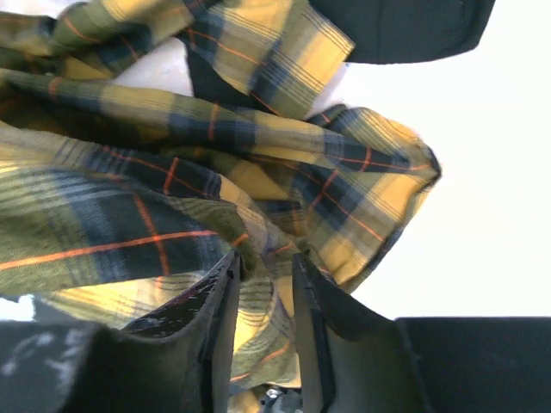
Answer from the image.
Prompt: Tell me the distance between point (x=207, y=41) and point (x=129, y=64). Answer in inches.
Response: I'd say 3.8 in.

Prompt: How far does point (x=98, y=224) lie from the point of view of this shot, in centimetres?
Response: Looks like 13.9 cm.

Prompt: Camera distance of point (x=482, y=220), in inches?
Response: It's about 13.4 in away.

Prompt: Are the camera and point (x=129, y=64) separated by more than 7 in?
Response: Yes.

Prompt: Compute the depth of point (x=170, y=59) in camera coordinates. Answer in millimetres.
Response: The camera is 375 mm from point (x=170, y=59).

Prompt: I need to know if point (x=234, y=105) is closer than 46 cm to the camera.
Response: Yes.

